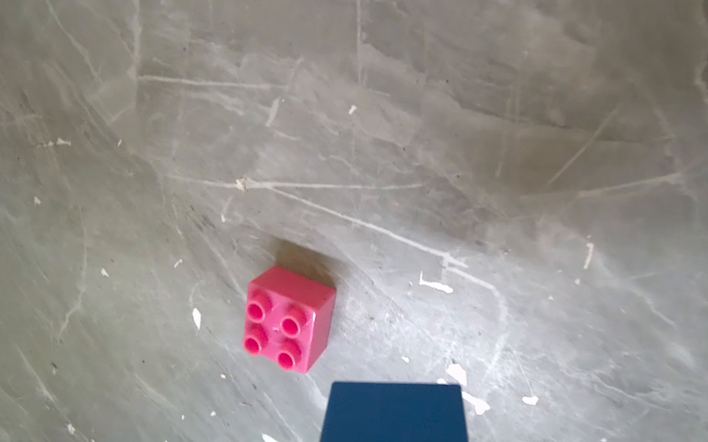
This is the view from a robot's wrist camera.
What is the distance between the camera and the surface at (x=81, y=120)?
about 8 inches
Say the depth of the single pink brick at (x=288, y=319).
about 6 inches
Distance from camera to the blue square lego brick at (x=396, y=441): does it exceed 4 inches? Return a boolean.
false
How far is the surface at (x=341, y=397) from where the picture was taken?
about 3 inches
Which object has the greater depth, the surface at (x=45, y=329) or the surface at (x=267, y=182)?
the surface at (x=45, y=329)
